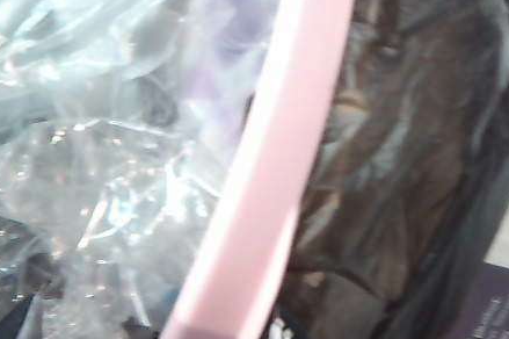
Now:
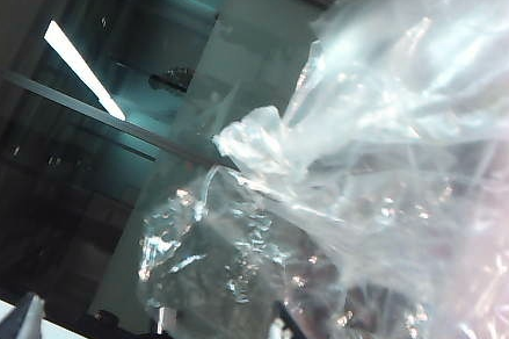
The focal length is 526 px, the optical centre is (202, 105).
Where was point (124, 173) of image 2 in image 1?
out of view
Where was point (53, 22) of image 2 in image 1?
out of view
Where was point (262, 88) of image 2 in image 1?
hidden
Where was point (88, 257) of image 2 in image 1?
out of view
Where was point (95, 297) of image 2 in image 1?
out of view
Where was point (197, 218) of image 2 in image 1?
out of view
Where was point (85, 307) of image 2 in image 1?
out of view
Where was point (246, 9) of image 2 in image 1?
hidden
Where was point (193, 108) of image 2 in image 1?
hidden
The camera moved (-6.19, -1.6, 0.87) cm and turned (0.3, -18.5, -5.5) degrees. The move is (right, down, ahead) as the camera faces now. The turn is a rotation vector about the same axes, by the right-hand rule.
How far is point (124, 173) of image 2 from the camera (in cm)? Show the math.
In image 1: out of view, so can't triangulate
Depth by eye ≈ 308.1 cm
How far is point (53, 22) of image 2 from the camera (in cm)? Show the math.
In image 1: out of view, so can't triangulate
Depth by eye ≈ 330.5 cm
